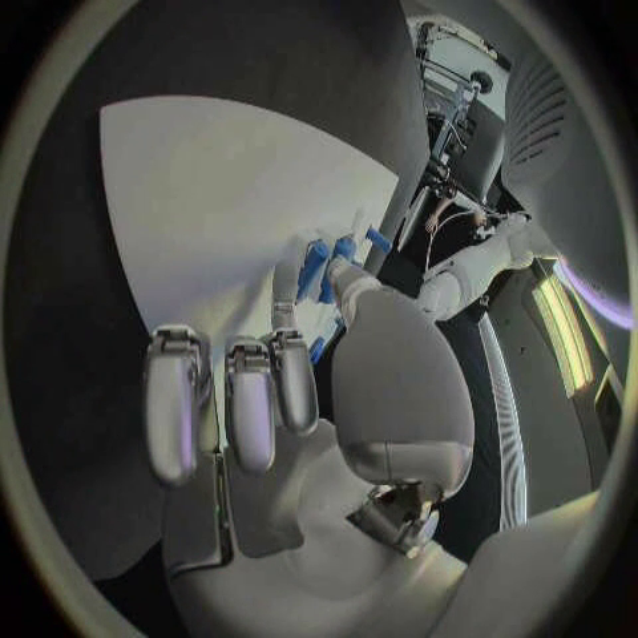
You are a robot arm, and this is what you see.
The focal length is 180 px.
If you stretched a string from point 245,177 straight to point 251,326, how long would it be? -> 97 millimetres
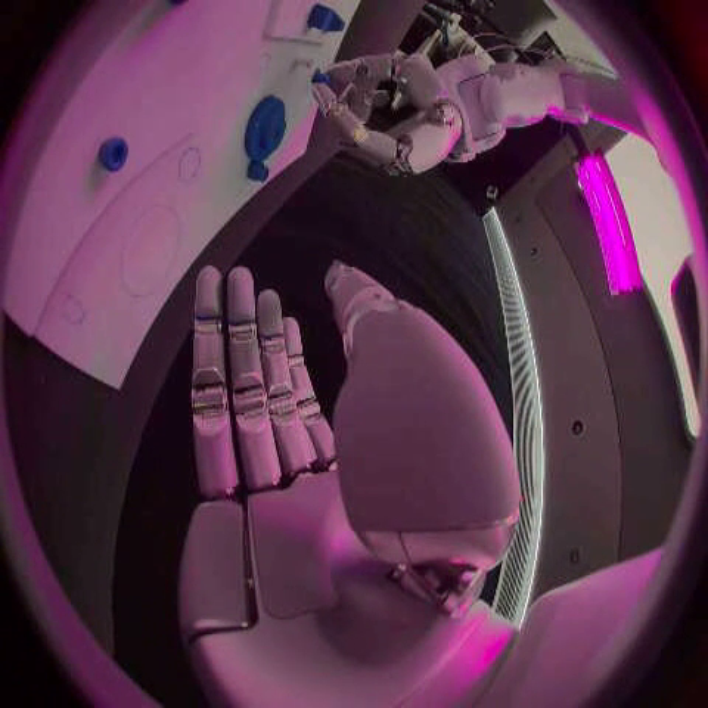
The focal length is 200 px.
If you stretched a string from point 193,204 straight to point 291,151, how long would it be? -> 191 millimetres
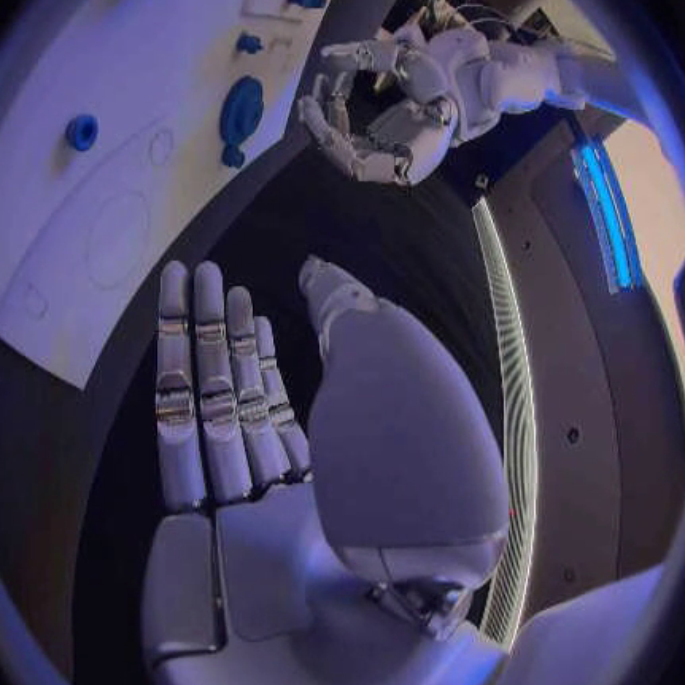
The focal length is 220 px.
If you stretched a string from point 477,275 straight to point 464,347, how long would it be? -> 862 millimetres
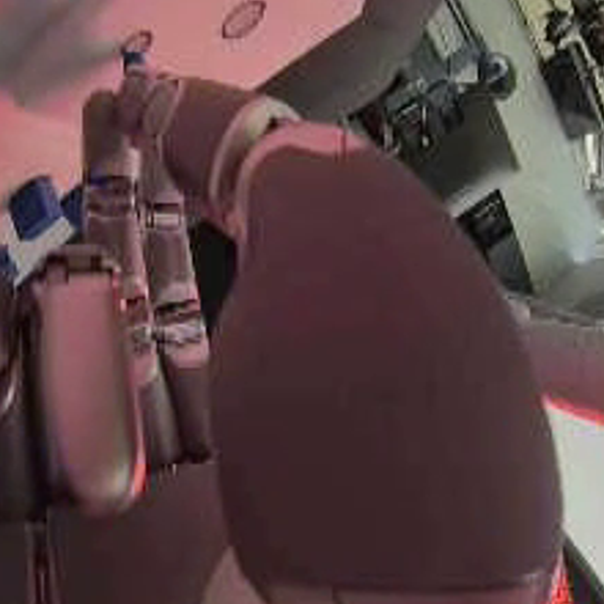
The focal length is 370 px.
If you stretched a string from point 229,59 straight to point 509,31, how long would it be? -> 2863 millimetres
